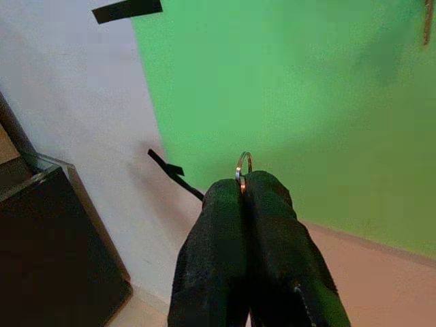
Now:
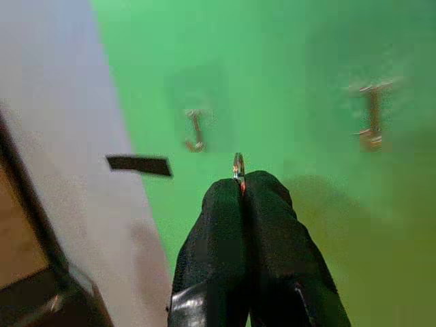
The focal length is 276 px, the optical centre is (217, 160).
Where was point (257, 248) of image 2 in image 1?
on the gripper
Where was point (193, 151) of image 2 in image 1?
out of view
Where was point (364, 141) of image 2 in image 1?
out of view
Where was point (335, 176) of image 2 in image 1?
out of view
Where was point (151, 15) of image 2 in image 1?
out of view
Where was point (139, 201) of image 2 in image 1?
[131, 46]
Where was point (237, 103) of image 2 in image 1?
out of view
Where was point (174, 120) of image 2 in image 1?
out of view
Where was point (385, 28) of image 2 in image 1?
out of view
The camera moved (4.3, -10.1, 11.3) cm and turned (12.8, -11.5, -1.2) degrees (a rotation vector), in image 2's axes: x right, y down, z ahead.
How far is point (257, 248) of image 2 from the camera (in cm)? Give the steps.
In image 1: it moves with the camera, so can't triangulate
Estimated depth ≈ 6.4 cm
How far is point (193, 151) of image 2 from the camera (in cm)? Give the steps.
In image 1: out of view, so can't triangulate
Estimated depth ≈ 17.9 cm
